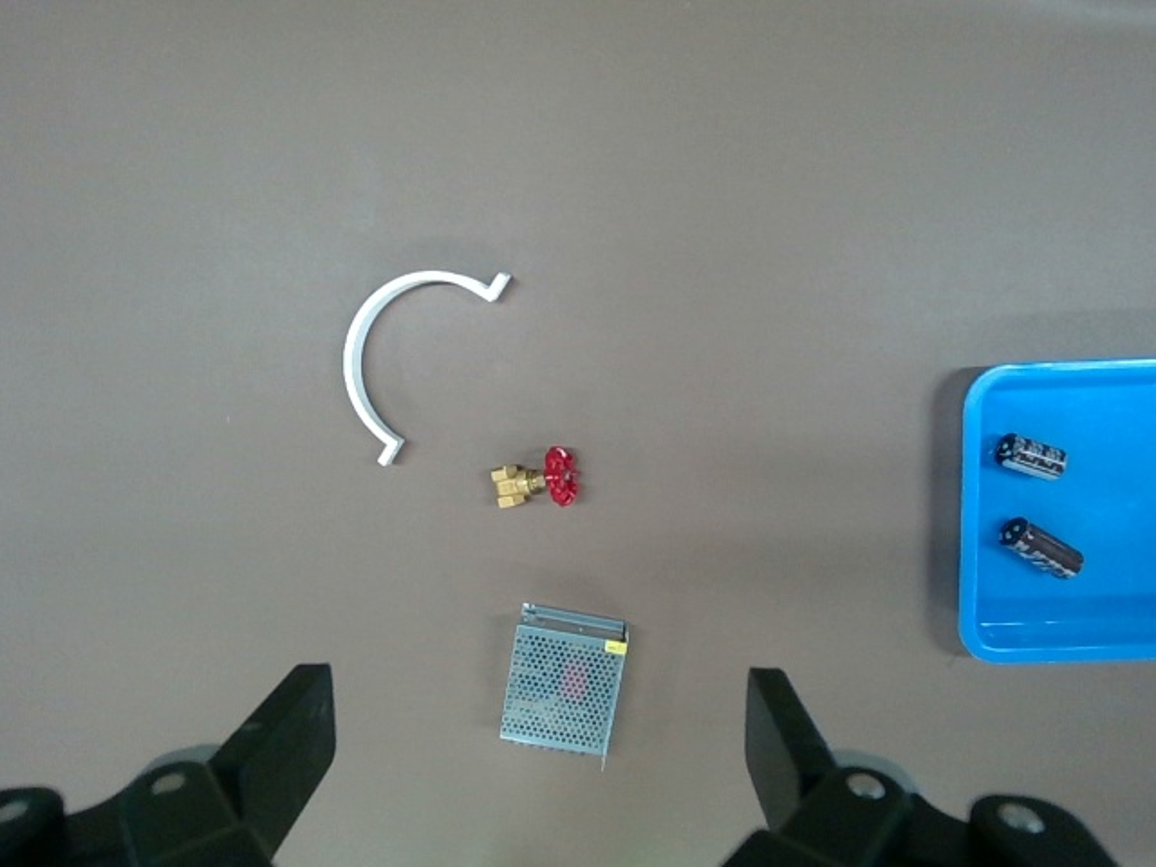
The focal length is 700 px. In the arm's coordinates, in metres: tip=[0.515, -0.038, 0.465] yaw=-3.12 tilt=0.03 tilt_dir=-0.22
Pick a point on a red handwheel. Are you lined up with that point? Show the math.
Red handwheel: at (560, 470)
Where the gripper would land: (587, 467)
Error right in the image ~ -0.022 m
Error up in the image ~ 0.002 m
Image right, in the arm's axes = (cos(yaw), sin(yaw)) = (cos(-3.12), sin(-3.12)) = (-1.000, -0.022)
Image up, in the arm's axes = (-sin(yaw), cos(yaw)) = (0.022, -1.000)
Move = error right * image right + error up * image up = -0.022 * (-1.000, -0.022) + 0.002 * (0.022, -1.000) = (0.022, -0.002) m
Target = tip + move = (0.515, -0.038) + (0.022, -0.002) = (0.537, -0.040) m
Length of the move = sqrt(0.022**2 + (-0.002)**2) = 0.022 m
Lined up (within 0.02 m)? 0.022 >= 0.02, so no
